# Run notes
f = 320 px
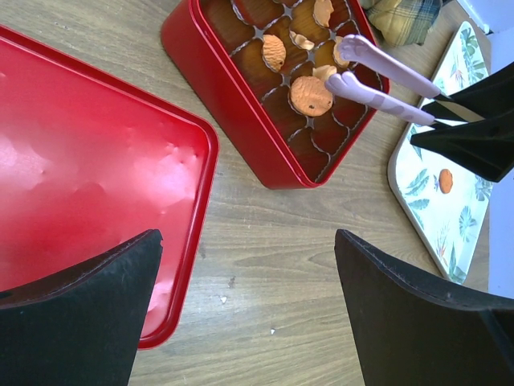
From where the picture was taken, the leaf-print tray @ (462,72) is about 24 inches away.
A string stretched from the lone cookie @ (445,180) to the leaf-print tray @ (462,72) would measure 10 inches.
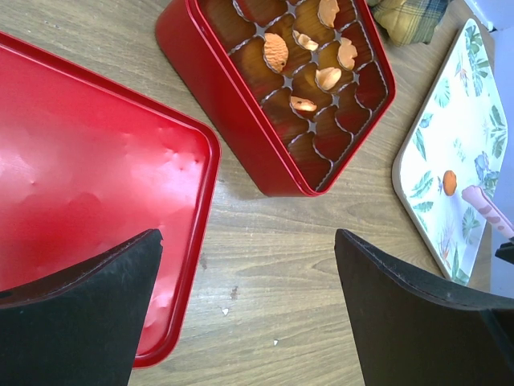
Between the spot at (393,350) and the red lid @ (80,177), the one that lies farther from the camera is the red lid @ (80,177).
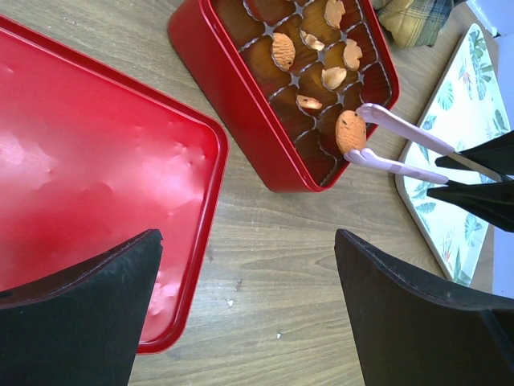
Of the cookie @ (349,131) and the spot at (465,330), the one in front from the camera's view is the spot at (465,330).
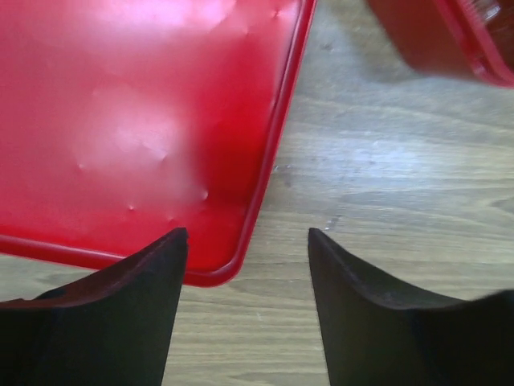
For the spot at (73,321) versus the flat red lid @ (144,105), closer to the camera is the spot at (73,321).
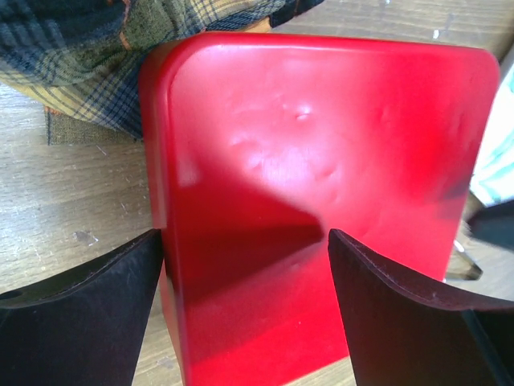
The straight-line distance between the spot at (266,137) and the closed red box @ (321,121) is 1 inch.
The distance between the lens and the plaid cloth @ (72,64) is 4 inches.
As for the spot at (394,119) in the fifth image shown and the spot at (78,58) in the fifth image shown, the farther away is the spot at (394,119) in the fifth image shown.
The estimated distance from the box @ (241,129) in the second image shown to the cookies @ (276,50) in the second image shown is 3 inches.
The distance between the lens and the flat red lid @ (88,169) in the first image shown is 9 inches.
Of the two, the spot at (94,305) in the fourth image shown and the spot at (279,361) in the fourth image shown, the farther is the spot at (279,361) in the fourth image shown.
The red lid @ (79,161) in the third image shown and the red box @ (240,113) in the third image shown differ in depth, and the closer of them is the red lid.
